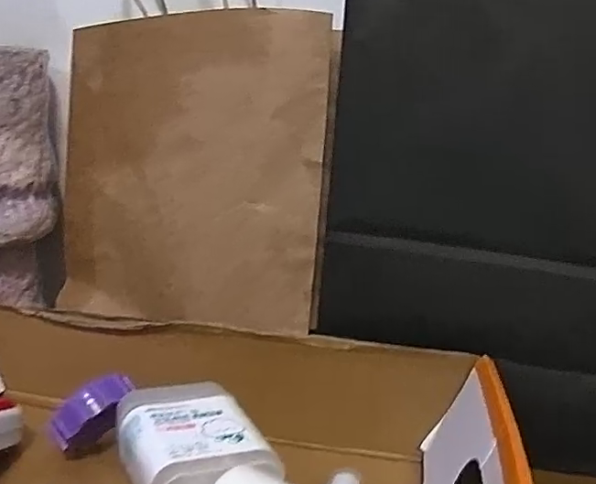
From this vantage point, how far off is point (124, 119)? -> ~46.9 centimetres
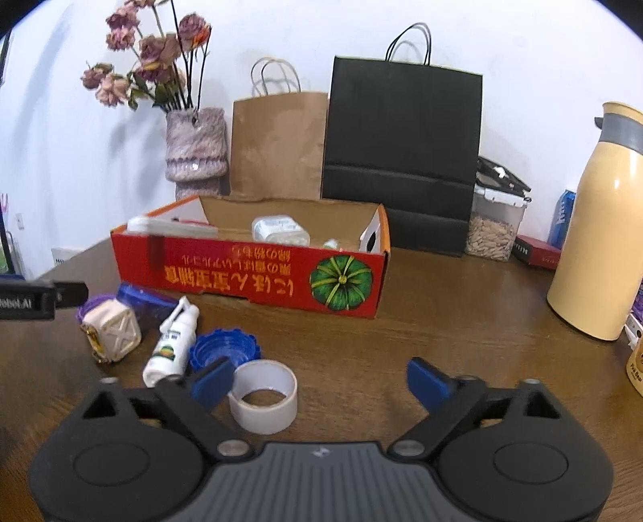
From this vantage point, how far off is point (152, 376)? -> ~17.3 centimetres
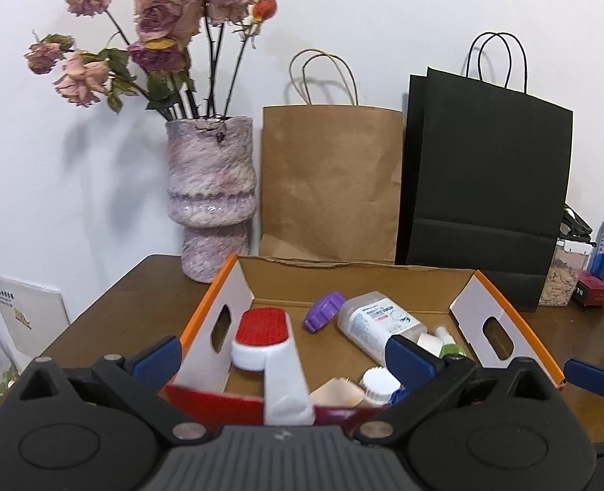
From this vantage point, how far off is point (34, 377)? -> ~6.3 centimetres
